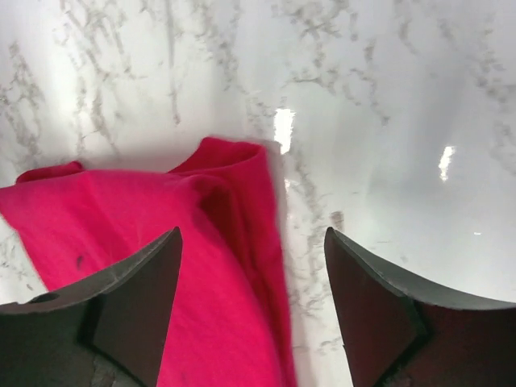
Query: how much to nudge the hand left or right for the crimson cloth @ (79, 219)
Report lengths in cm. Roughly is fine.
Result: Left 13cm.
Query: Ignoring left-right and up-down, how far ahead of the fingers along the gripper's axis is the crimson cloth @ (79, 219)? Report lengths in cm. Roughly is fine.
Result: 6cm.
